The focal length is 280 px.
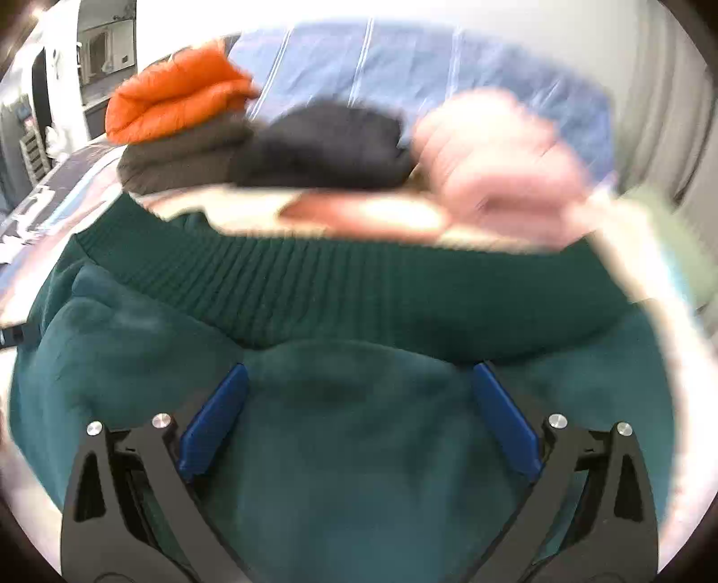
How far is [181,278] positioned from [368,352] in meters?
0.112

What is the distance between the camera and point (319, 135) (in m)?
0.321

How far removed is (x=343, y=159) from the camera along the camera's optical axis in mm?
301

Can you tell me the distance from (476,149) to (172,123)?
404 mm

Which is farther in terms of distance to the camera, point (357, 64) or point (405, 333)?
point (357, 64)

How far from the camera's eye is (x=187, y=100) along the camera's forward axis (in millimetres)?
262

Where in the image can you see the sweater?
[350, 448]

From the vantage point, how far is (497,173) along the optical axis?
10.18 inches

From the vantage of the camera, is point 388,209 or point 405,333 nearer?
point 405,333

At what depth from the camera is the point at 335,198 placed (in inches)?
12.10

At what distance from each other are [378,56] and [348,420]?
3.294 feet

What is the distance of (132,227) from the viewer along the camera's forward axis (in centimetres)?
15.1

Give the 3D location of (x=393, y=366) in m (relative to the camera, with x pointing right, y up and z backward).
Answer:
(0.015, -0.035, -0.116)

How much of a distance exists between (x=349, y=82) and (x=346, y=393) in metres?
0.933

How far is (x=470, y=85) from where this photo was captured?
0.663 metres

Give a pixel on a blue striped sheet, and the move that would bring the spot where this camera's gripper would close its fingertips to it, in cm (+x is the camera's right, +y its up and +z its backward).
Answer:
(404,67), offset (14.5, 74.9, -55.0)

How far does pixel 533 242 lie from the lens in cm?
30.3

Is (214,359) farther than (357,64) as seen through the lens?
No

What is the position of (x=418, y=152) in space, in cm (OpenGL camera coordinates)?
(9.5, 21.8, -40.3)
